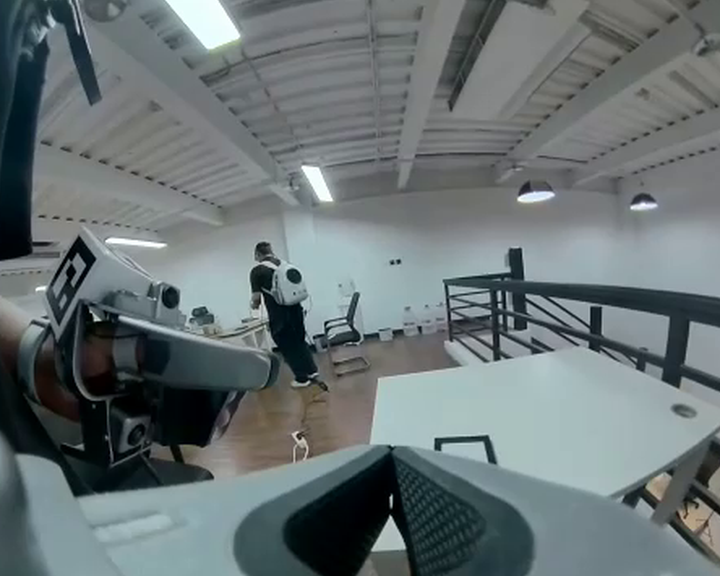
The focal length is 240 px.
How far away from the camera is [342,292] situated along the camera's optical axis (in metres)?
3.706

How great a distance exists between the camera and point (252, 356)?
103 mm

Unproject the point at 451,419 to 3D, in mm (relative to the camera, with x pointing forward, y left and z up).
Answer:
(394, -168, -245)

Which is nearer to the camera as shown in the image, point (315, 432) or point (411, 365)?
point (315, 432)

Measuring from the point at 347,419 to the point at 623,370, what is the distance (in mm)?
1815

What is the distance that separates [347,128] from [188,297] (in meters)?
3.470

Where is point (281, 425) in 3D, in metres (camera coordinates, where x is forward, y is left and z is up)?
(1.786, 0.672, -1.096)

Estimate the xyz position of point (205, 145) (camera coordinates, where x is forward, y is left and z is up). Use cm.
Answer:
(235.5, 169.9, 156.7)

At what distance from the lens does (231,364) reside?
99mm

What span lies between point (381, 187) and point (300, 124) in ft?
5.312

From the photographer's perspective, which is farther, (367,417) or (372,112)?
(372,112)

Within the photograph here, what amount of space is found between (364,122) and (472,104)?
1.149 m

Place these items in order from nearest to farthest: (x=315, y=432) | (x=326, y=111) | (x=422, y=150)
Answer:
1. (x=315, y=432)
2. (x=326, y=111)
3. (x=422, y=150)

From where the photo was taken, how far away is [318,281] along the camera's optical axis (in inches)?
148.62

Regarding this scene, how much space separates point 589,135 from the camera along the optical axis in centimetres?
214.5

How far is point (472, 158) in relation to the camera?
329.0 cm

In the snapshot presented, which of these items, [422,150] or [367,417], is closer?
[367,417]

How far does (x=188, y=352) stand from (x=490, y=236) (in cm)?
409.7

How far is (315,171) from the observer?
2.505 meters

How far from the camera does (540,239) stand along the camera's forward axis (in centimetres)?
338.2

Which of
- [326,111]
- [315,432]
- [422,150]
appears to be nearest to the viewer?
[315,432]

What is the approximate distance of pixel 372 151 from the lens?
3110mm

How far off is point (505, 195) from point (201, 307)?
16.938ft
